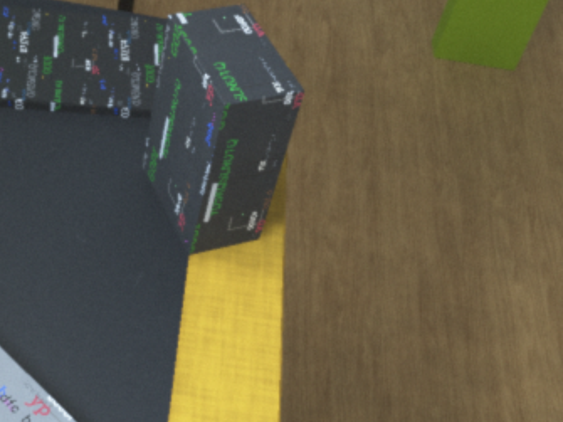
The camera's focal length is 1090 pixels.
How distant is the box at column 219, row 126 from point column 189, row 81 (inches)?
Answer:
roughly 2.1 inches
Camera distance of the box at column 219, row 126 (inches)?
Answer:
roughly 30.3 inches
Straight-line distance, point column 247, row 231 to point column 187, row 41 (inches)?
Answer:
roughly 6.7 inches
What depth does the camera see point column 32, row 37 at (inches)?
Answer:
roughly 39.2 inches
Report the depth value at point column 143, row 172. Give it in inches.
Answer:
roughly 36.2 inches
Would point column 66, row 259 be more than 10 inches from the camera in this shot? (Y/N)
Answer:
Y
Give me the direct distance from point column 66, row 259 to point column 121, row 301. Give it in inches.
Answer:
roughly 2.3 inches
